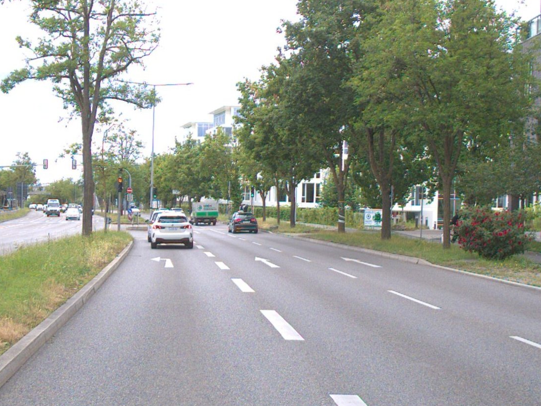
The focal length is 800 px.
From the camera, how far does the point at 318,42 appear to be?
32019mm

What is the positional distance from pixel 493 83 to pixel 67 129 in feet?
58.1

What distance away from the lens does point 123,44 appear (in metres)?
31.0

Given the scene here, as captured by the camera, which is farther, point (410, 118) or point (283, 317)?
point (410, 118)

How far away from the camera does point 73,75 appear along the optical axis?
33139 mm

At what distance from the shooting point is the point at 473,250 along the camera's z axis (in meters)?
24.5

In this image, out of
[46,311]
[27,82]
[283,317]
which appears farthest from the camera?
[27,82]

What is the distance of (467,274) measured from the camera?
2061cm

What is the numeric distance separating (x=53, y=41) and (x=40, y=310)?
2584cm

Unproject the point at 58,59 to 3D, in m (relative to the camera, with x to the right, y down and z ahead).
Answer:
(-8.92, -5.78, 33.04)

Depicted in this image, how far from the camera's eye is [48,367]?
7675mm

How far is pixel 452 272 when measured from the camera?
21.4 m

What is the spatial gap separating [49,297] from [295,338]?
13.9 ft

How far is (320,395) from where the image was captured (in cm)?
685

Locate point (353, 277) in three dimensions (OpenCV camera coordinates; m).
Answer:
(2.00, 1.72, 19.45)

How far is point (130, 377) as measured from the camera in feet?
24.2

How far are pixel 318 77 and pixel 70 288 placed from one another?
2034 cm

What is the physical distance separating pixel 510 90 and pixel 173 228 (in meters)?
14.6

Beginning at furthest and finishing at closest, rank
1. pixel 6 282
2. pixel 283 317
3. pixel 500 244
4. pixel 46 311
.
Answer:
pixel 500 244
pixel 6 282
pixel 283 317
pixel 46 311

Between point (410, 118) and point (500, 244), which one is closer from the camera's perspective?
point (500, 244)

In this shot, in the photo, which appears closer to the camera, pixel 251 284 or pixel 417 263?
pixel 251 284

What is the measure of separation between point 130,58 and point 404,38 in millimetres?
11264

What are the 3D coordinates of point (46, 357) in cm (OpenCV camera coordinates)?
(-234, 154, 816)
